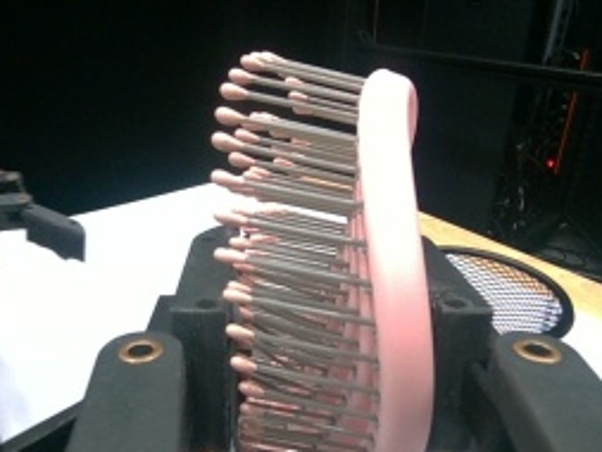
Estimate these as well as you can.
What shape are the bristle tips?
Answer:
Small rounded bulbs
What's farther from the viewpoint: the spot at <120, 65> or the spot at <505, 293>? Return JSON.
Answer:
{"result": "spot at <120, 65>"}
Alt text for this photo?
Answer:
A pink hairbrush with ball-tipped bristles stands upright between dark gripper parts.
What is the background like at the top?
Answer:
Mostly dark or black
